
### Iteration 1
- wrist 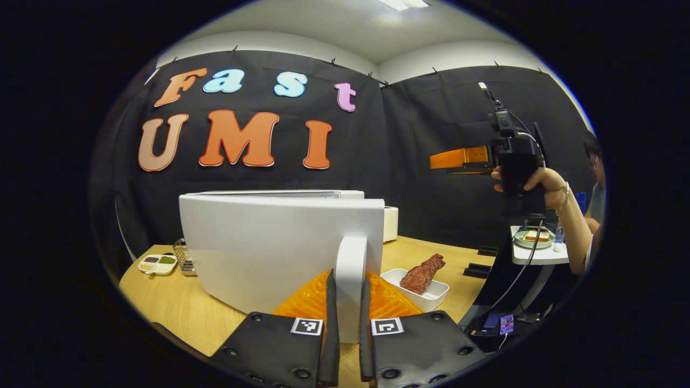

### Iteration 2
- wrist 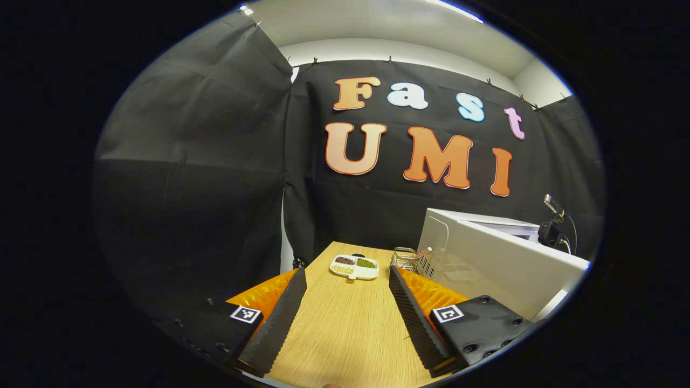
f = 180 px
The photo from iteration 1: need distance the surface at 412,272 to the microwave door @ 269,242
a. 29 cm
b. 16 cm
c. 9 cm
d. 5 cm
a. 29 cm
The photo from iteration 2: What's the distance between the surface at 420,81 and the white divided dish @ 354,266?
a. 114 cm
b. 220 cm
a. 114 cm
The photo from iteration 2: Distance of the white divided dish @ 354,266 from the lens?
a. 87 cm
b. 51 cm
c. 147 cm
b. 51 cm
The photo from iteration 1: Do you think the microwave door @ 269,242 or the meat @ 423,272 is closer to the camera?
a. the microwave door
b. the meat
a. the microwave door
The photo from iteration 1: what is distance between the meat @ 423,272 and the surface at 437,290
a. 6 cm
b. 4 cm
a. 6 cm
